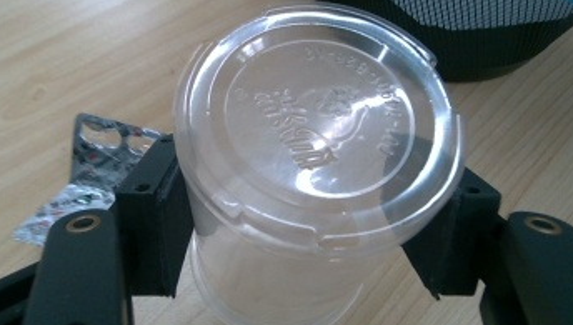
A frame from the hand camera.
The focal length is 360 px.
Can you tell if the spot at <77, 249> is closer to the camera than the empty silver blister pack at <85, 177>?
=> yes
